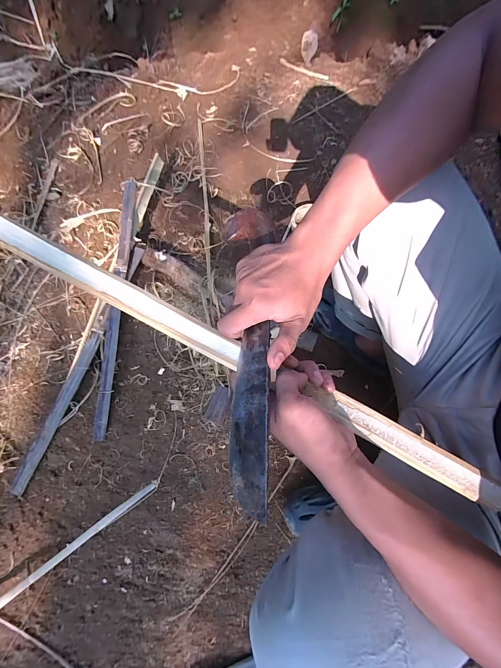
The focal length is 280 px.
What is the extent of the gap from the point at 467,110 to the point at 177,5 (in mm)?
1577

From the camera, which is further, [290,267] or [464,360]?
[464,360]

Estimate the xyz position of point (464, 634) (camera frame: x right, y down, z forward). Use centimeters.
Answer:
(17.4, 24.7, 20.2)

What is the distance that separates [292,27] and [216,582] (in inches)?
77.82

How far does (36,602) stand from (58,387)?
46.0 cm

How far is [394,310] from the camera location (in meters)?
0.42

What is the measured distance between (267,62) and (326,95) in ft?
0.83

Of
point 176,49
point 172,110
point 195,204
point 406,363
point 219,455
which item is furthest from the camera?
point 176,49

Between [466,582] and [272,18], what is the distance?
1853mm

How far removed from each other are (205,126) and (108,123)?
299 millimetres

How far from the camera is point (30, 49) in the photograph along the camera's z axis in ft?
4.30

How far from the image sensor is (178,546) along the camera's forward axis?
1.857 feet

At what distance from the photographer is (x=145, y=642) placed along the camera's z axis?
0.50 m

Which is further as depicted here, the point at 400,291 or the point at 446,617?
the point at 400,291

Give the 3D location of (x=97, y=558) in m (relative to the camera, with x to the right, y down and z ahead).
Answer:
(-0.337, 0.499, 0.561)

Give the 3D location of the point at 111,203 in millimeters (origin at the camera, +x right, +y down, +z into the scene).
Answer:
(-409, -370, 875)

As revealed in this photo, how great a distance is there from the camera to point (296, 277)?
28.5 centimetres

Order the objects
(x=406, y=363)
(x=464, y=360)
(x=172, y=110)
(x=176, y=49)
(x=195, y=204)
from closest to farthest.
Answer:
(x=464, y=360) < (x=406, y=363) < (x=195, y=204) < (x=172, y=110) < (x=176, y=49)

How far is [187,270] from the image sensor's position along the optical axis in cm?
72.7

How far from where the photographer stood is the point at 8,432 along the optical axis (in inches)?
25.56

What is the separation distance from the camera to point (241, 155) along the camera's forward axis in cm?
90.2

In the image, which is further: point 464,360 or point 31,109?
point 31,109

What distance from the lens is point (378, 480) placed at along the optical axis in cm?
23.5
